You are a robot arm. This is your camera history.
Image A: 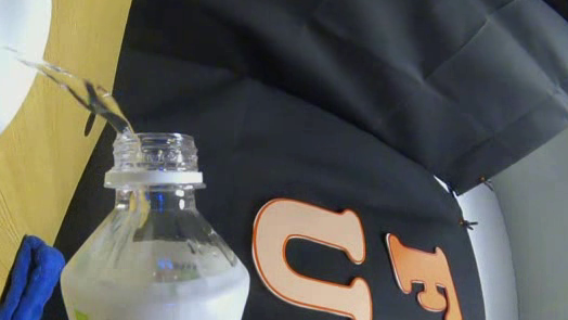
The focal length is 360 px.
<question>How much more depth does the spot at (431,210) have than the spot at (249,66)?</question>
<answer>about 26 centimetres</answer>
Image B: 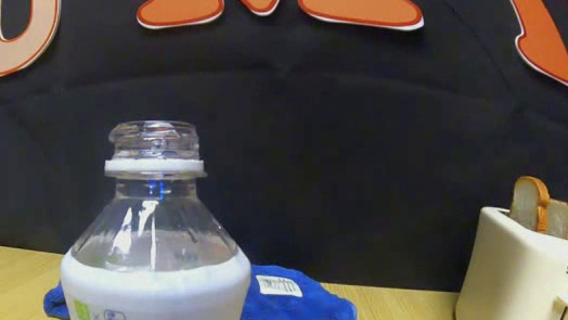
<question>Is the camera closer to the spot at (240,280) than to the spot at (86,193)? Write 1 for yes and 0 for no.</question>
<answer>1</answer>
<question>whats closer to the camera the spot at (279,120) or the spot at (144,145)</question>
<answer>the spot at (144,145)</answer>
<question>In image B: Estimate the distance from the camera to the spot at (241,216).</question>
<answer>about 43 centimetres</answer>
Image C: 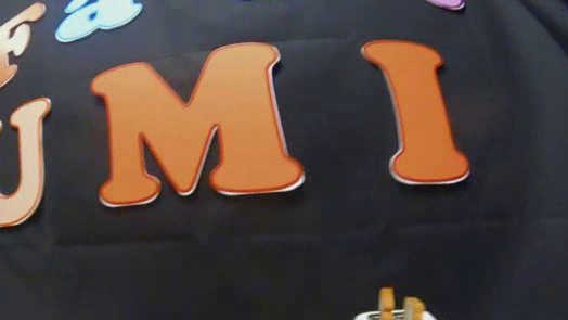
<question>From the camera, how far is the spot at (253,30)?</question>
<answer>about 66 centimetres</answer>
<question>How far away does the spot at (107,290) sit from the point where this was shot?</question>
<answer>about 51 centimetres</answer>
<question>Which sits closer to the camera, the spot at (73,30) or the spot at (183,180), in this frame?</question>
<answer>the spot at (183,180)</answer>
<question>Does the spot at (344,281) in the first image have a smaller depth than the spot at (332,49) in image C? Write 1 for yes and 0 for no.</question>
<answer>0</answer>
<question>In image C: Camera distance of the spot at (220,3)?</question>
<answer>about 70 centimetres</answer>
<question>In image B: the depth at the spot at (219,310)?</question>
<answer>about 8 centimetres</answer>
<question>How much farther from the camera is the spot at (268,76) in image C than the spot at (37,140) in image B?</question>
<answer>18 centimetres</answer>
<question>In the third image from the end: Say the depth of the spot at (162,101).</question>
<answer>about 83 centimetres</answer>
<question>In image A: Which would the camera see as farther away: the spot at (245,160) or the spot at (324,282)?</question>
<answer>the spot at (245,160)</answer>
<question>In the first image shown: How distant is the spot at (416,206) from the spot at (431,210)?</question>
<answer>about 10 centimetres</answer>
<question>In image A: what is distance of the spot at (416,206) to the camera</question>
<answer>about 114 centimetres</answer>
